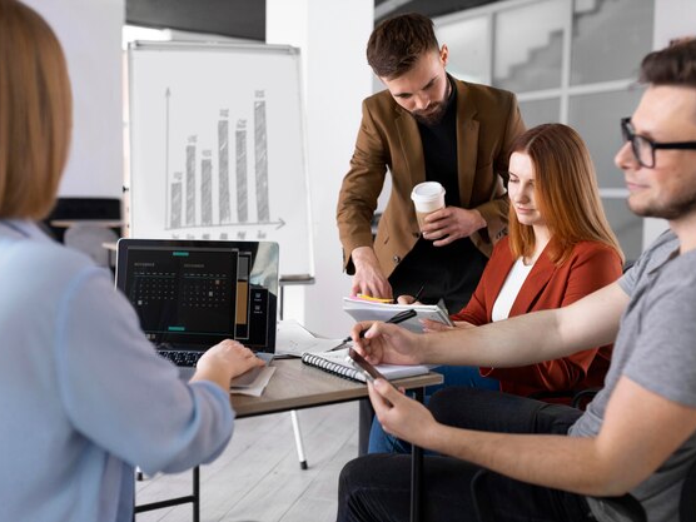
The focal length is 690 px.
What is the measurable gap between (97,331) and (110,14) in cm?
460

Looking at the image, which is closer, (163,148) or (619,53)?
(163,148)

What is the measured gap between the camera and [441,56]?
238 centimetres

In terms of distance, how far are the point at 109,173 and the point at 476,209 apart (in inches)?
143

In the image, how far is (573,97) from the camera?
6798 mm

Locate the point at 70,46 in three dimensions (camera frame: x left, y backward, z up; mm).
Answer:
(1886, -4671, 1456)

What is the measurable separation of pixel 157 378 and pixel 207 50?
89.6 inches

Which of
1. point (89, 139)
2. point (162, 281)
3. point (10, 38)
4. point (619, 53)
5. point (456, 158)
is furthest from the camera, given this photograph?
point (619, 53)

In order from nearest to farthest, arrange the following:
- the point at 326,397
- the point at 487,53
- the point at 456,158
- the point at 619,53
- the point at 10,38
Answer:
the point at 10,38 → the point at 326,397 → the point at 456,158 → the point at 619,53 → the point at 487,53

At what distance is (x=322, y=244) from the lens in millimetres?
3856

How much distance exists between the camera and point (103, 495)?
94 cm

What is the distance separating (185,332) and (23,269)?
0.92 m

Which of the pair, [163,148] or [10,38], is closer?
[10,38]

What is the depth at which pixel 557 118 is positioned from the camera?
23.0 feet

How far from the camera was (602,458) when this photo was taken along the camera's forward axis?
100 cm

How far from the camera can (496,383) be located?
2.05 metres

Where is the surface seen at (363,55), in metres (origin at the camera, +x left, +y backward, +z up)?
(-0.09, -3.88, 1.15)

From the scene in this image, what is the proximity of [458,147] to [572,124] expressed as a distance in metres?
4.83

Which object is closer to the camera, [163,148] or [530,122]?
[163,148]

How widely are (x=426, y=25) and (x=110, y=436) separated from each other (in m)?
1.80

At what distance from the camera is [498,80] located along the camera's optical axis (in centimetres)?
774

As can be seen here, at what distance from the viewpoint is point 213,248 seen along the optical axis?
1722mm

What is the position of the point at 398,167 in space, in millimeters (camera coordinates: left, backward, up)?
(-187, -2551, 347)
